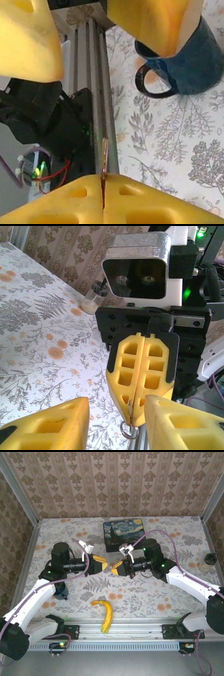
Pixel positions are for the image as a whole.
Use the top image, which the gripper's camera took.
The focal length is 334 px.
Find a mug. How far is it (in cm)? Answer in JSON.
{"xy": [190, 61], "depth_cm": 38.1}
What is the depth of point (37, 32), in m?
0.078
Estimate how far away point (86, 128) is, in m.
0.490
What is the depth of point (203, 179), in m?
0.345
